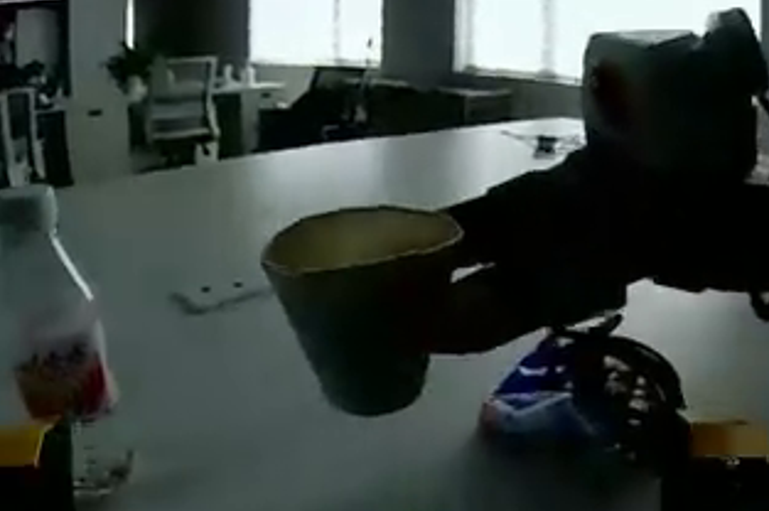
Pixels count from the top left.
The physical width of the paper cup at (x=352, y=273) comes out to 2.3 inches.
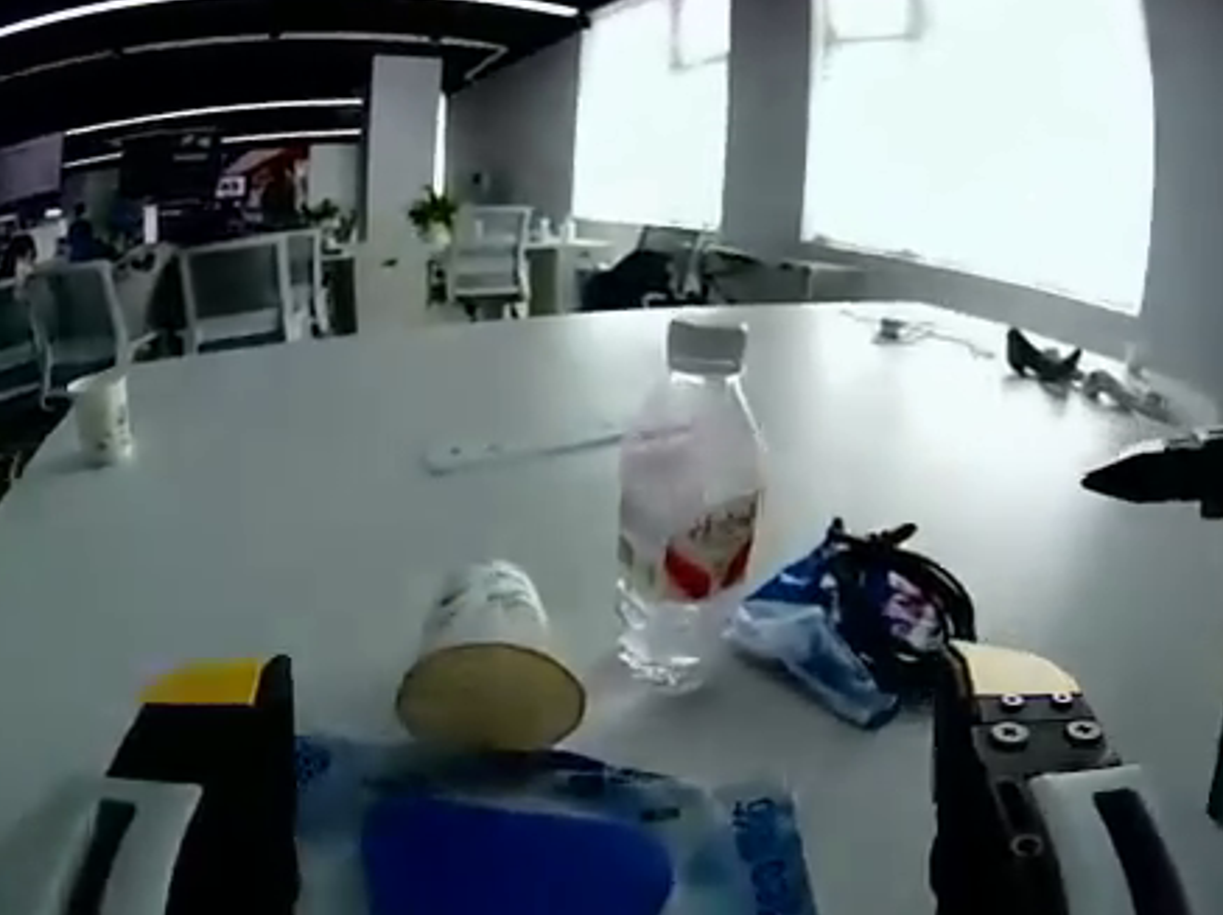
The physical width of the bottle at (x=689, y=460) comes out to 2.2 inches.
